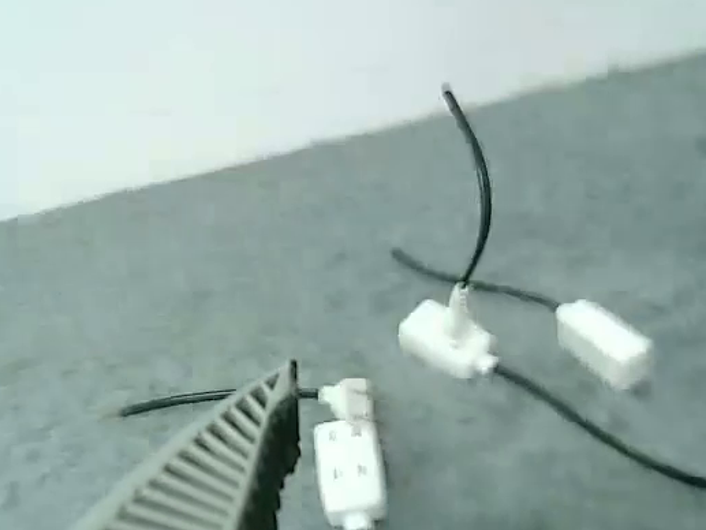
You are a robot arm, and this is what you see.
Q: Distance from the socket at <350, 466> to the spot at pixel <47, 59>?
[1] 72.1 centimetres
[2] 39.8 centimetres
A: [2]
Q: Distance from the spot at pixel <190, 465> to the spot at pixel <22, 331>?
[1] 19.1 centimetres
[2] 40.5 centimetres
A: [2]
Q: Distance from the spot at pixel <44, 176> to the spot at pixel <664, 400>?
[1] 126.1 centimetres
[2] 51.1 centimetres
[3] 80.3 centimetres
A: [2]
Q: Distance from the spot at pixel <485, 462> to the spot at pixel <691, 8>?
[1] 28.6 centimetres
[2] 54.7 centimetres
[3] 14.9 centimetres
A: [2]
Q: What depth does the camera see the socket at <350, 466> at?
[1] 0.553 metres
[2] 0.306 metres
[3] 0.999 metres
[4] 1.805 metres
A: [2]
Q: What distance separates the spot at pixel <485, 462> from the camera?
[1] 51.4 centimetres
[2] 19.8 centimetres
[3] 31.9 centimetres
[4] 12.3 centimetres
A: [3]
